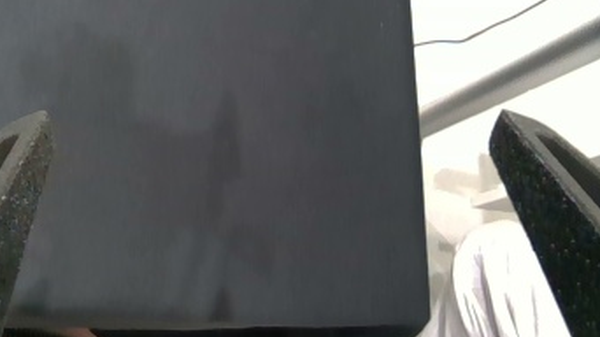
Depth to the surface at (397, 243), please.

Approx. 38 cm

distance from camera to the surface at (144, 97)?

Approx. 33 cm

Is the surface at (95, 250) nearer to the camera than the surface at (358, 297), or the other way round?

The surface at (95, 250)

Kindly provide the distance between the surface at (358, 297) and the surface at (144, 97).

Approx. 18 cm

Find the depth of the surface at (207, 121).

Approx. 35 cm

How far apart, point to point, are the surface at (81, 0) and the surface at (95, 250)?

Approx. 15 cm

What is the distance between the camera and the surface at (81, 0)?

Approx. 33 cm

